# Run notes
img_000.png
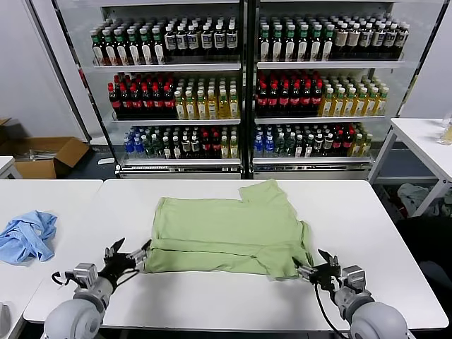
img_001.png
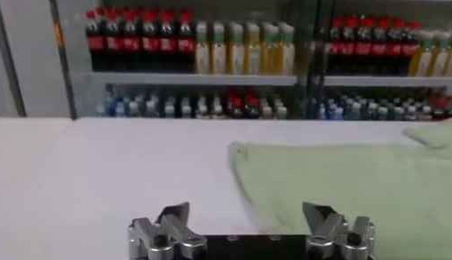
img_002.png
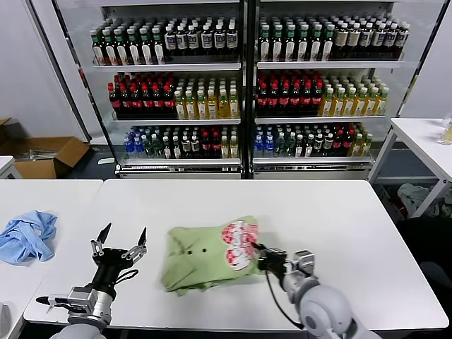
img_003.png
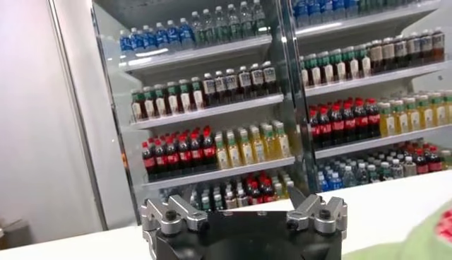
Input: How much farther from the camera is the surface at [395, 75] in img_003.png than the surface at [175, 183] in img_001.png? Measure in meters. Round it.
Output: 0.92 m
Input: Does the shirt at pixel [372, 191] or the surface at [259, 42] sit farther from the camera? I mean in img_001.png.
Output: the surface at [259, 42]
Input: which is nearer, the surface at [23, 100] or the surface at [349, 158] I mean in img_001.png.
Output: the surface at [349, 158]
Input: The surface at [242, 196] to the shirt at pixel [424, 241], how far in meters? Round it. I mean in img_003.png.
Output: 1.01 m
